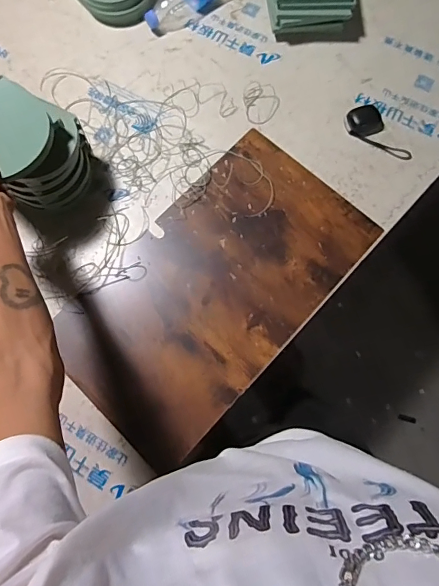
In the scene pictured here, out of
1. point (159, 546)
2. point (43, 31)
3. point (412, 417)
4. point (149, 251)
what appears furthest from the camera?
point (412, 417)

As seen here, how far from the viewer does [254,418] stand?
57.85 inches

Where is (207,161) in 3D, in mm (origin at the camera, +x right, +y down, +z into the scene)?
(-23, -257, 801)

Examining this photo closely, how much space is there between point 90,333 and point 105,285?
0.288 feet

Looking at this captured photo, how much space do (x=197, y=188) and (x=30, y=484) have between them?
0.608 meters

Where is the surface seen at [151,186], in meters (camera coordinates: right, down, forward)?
(-0.132, -0.206, 0.789)

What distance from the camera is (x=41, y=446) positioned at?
0.301m

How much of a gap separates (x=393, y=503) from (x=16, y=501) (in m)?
0.250

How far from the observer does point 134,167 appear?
795mm

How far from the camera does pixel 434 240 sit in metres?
1.509

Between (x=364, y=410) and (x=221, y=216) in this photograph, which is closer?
(x=221, y=216)

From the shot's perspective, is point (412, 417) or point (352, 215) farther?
point (412, 417)

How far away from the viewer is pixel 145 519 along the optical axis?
332 millimetres

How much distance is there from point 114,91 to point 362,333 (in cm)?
118.6

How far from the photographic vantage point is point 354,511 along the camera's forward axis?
12.06 inches

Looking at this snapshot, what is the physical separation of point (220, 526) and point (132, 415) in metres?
0.431

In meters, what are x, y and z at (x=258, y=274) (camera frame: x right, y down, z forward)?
(0.069, -0.036, 0.762)

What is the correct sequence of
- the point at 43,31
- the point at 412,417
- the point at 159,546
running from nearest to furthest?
the point at 159,546
the point at 43,31
the point at 412,417

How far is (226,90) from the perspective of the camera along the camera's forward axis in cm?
83.5

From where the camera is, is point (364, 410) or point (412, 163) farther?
point (364, 410)

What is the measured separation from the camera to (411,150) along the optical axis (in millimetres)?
825

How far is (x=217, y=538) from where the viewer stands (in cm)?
28.9

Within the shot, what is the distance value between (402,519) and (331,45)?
0.894 metres
